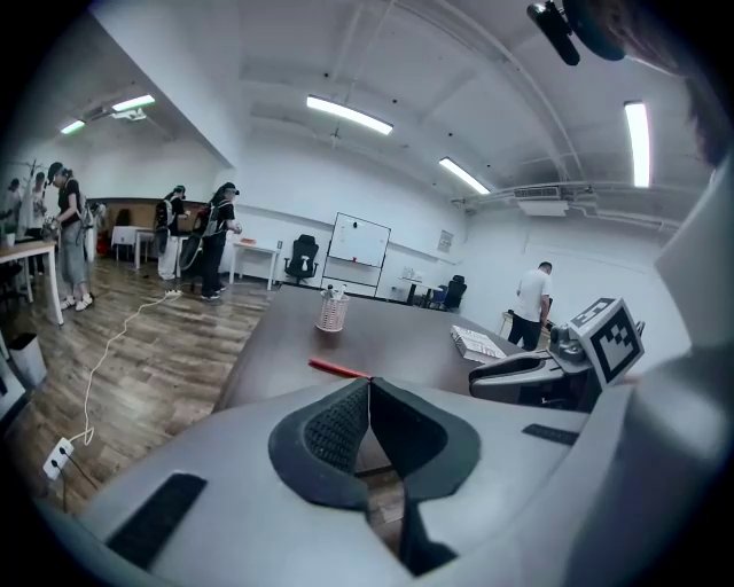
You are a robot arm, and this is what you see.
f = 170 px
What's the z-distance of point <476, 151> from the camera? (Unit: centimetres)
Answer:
229.4 centimetres
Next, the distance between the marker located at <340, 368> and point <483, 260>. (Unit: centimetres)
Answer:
472.1 centimetres
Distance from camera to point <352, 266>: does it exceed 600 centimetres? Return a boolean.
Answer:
false
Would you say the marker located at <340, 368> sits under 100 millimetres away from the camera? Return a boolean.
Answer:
false
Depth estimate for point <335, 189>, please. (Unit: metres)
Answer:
3.179 metres
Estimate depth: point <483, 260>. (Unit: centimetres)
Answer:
386.8 centimetres
